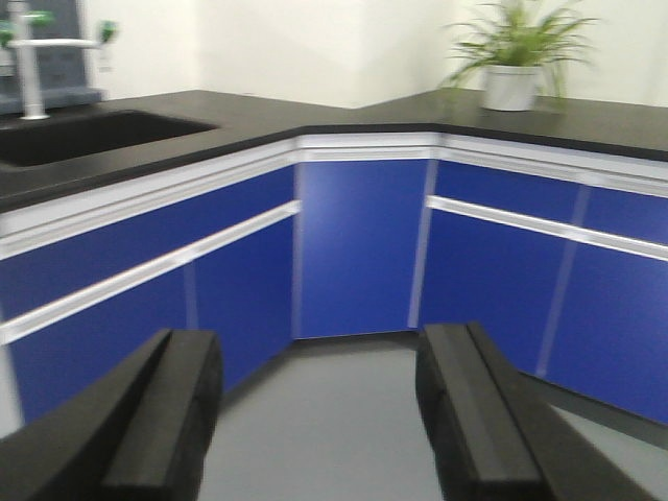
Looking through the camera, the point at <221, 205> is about 1.19 metres away.
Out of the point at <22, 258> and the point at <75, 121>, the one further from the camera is the point at <75, 121>.
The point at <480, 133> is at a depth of 1.37 metres.
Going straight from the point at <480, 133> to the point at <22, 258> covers 1.09 metres.
